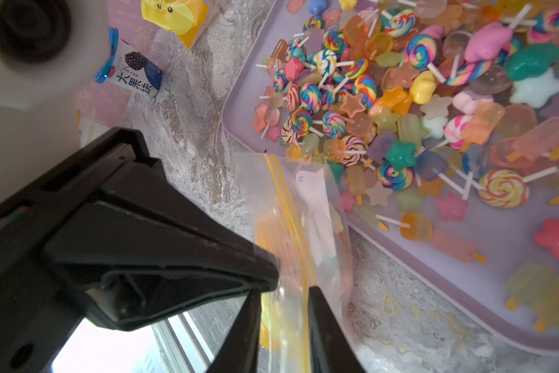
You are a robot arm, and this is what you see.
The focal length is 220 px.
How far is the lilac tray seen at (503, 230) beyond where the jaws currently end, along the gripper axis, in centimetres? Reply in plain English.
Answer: The along-axis distance from the fingertips to the lilac tray seen at (503, 230) works out to 6.1 cm.
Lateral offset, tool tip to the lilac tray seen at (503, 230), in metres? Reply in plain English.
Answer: The lateral move that lines the hand up with the lilac tray seen at (503, 230) is 0.158 m to the right.
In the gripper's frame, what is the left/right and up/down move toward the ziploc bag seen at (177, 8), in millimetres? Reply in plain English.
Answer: To center the ziploc bag seen at (177, 8) on the tool axis, the gripper moves 175 mm to the left and 161 mm up.
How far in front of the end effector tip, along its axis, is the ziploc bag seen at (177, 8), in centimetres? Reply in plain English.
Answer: The remaining forward travel before the fingers are even with the ziploc bag seen at (177, 8) is 37.1 cm.
